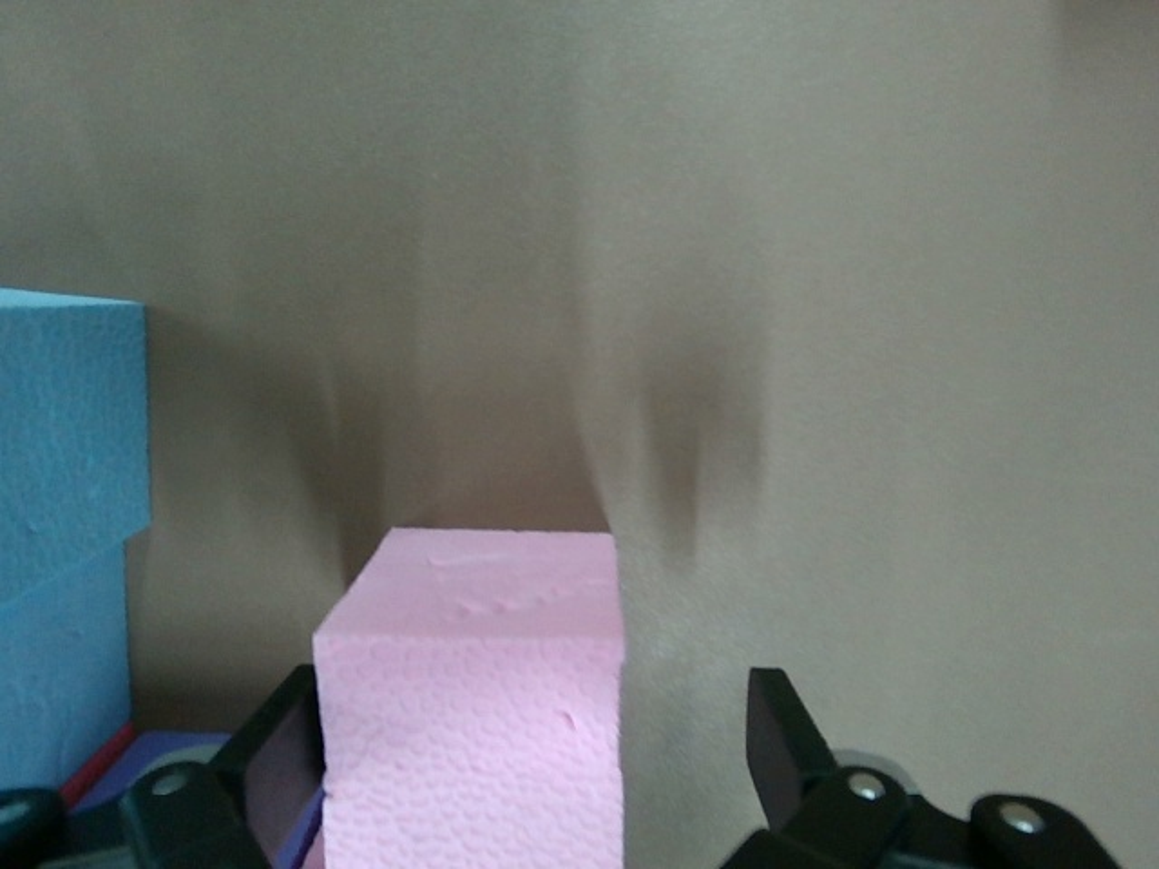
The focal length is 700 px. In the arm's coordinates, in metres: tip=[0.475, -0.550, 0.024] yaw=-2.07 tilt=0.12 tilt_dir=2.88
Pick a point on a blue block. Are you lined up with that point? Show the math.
Blue block: pixel (64, 489)
Where the gripper would land: (541, 707)
Error right in the image ≈ -0.101 m
Error up in the image ≈ 0.055 m
Image right, in the arm's axes = (cos(yaw), sin(yaw)) = (cos(-2.07), sin(-2.07)) = (-0.479, -0.878)
Image up, in the arm's axes = (-sin(yaw), cos(yaw)) = (0.878, -0.479)
Move = error right · image right + error up · image up = -0.101 · (-0.479, -0.878) + 0.055 · (0.878, -0.479) = (0.097, 0.062) m
Target = tip + move = (0.475, -0.550) + (0.097, 0.062) = (0.572, -0.488) m
Distance to move = √(0.097² + 0.062²) = 0.115 m
Lined up (within 0.02 m)? 0.115 ≥ 0.02, so no
